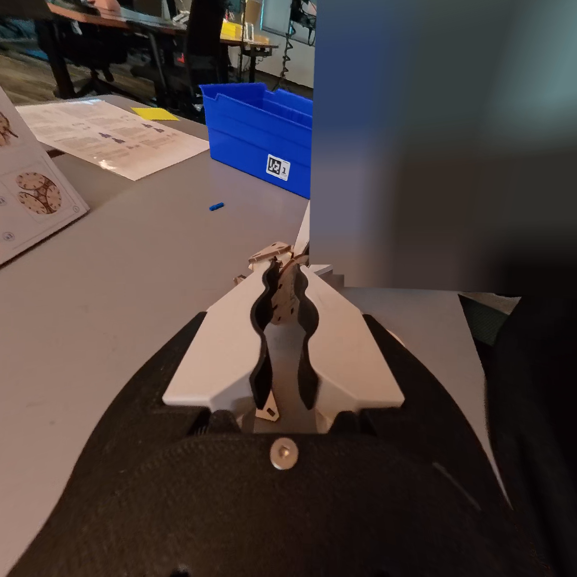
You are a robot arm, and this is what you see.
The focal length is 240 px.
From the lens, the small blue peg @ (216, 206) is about 0.33 m away.
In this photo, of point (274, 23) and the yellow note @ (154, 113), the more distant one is point (274, 23).
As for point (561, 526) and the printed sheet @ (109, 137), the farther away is the printed sheet @ (109, 137).
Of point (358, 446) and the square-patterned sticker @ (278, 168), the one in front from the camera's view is point (358, 446).
